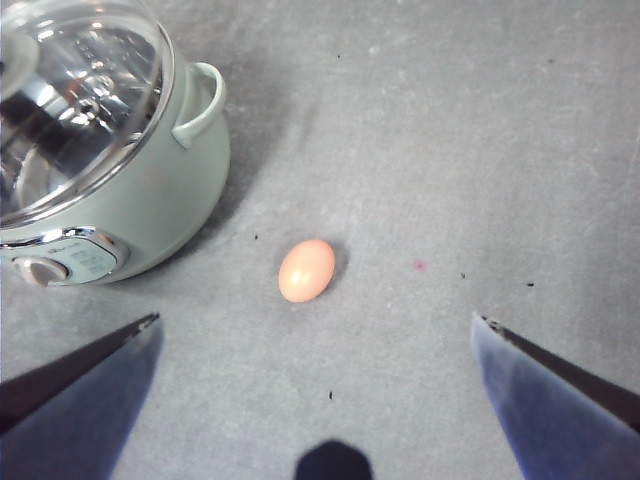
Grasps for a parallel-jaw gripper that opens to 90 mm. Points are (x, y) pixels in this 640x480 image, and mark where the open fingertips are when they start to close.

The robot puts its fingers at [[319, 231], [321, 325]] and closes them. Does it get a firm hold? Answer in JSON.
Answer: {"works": true}

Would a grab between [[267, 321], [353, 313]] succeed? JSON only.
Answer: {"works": false, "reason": "slips"}

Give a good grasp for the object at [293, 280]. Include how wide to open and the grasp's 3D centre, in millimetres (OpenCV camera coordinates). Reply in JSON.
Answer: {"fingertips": [[274, 301], [347, 252]], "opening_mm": 77, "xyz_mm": [-15, 34, 399]}

